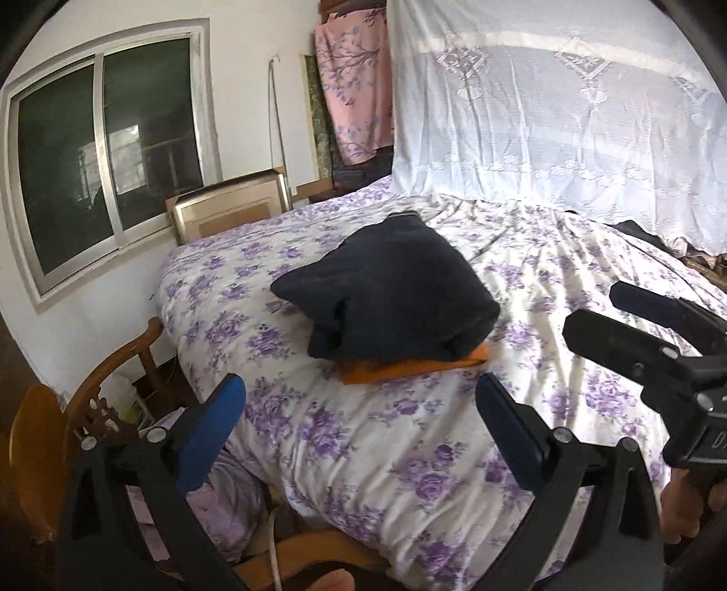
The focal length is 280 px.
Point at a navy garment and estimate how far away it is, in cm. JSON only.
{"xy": [395, 294], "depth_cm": 23.3}
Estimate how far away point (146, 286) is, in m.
1.070
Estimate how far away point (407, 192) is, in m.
0.934
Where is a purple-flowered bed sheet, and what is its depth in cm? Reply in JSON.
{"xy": [400, 462], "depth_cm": 18.4}
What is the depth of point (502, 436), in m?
0.080
